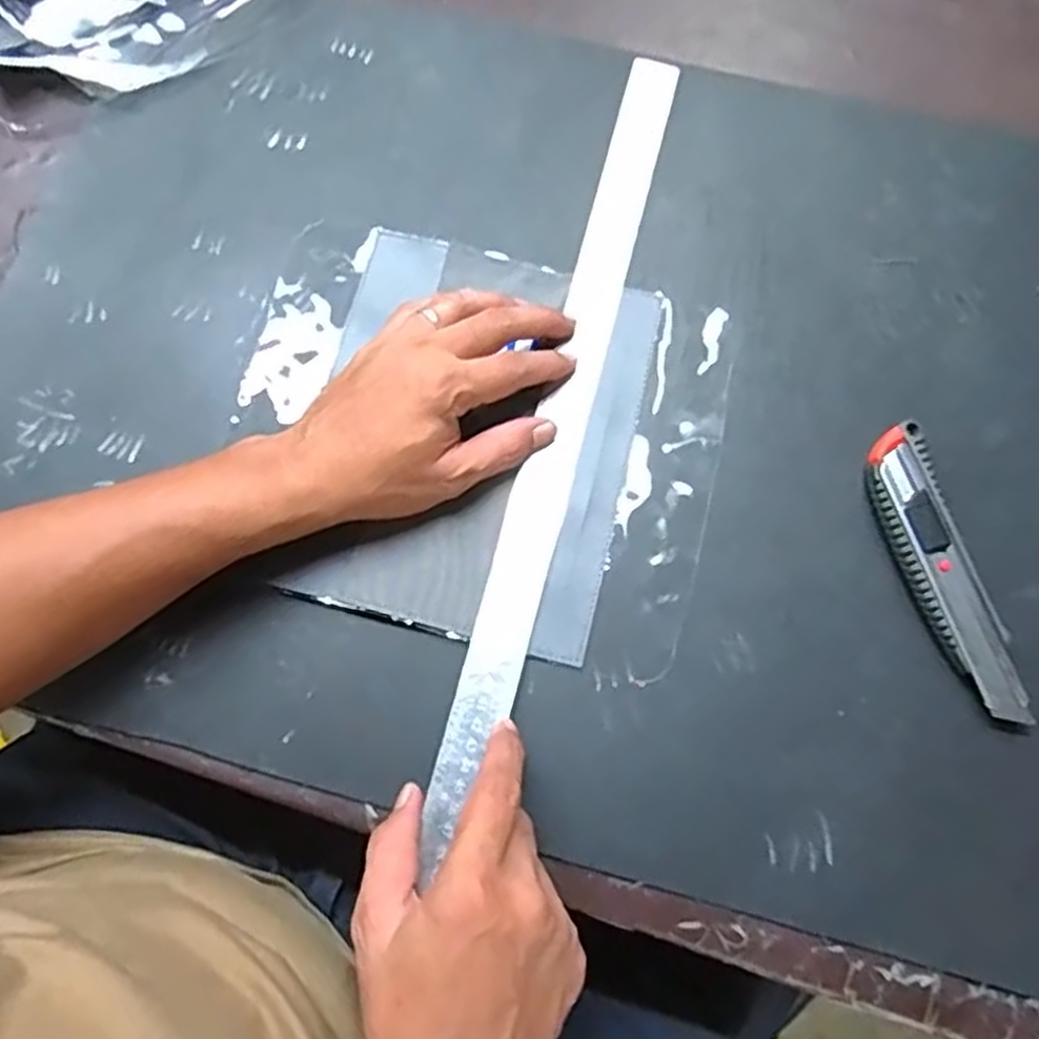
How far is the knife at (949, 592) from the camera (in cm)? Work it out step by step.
Edge pixels: (891, 427), (1020, 727)
Physical size parallel to the image plane ≈ 16.8 cm
Size in pixels = √((1020 - 891)² + (727 - 427)²) = 327 px
Focal length ≈ 800 px
Depth = focal length × physical size / size in pixels = 800 × 16.8 / 327 = 41.1 cm
